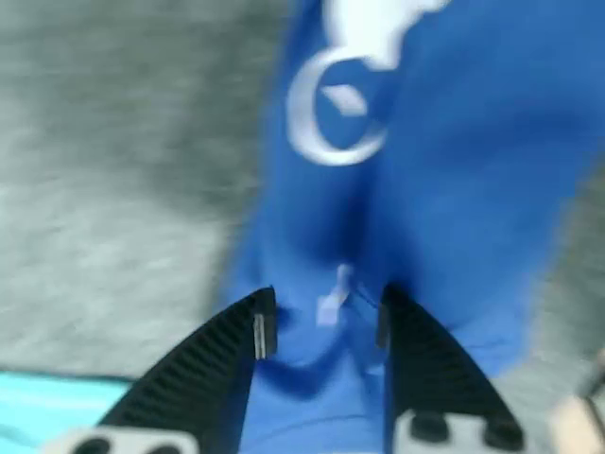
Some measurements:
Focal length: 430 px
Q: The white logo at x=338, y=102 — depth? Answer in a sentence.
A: The camera sees the white logo at x=338, y=102 at a depth of 12.0 cm.
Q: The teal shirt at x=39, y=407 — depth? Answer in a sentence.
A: The camera sees the teal shirt at x=39, y=407 at a depth of 16.0 cm.
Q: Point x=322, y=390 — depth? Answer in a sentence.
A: The camera sees point x=322, y=390 at a depth of 15.5 cm.
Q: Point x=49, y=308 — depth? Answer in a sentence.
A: The camera sees point x=49, y=308 at a depth of 14.3 cm.
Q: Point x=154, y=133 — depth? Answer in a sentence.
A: The camera sees point x=154, y=133 at a depth of 11.9 cm.
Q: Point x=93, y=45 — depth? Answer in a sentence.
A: The camera sees point x=93, y=45 at a depth of 10.8 cm.
